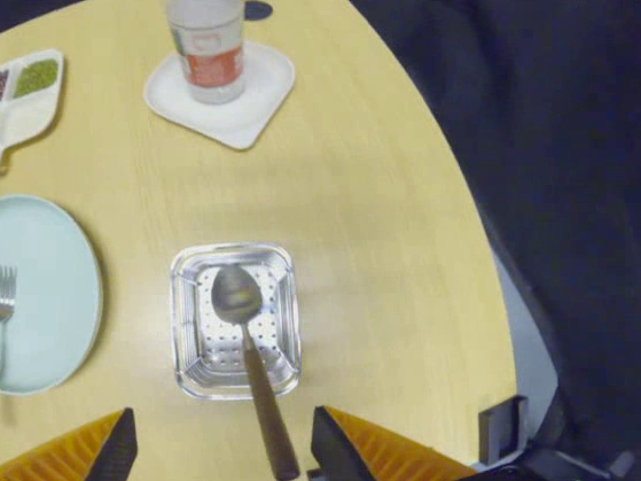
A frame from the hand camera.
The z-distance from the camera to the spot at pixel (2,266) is 25 centimeters.
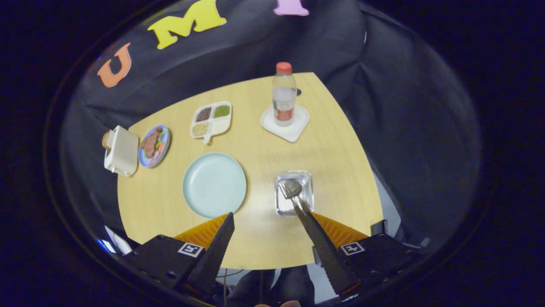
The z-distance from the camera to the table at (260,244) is 28 centimeters.
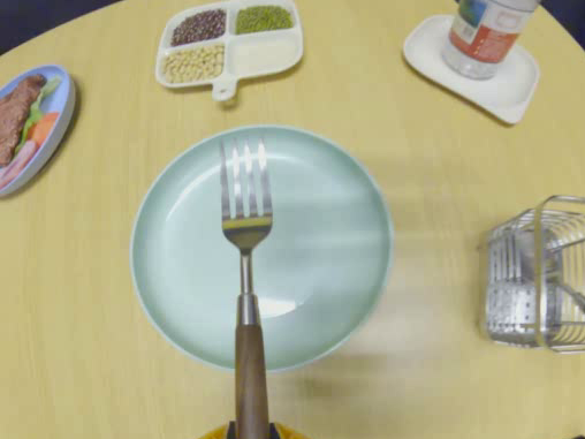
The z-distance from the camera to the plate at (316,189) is 30 centimeters.
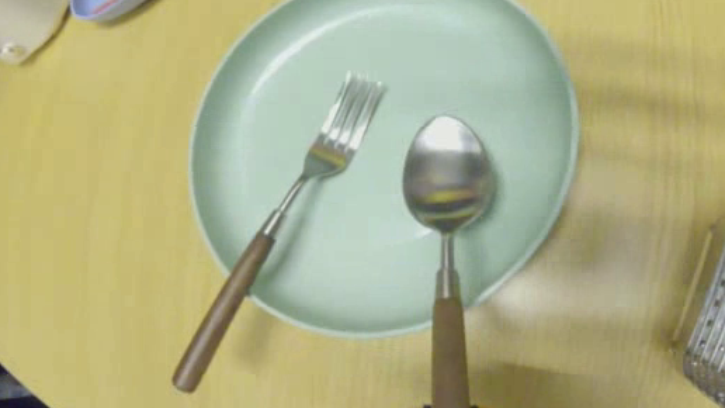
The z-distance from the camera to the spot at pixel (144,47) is 33 centimeters.
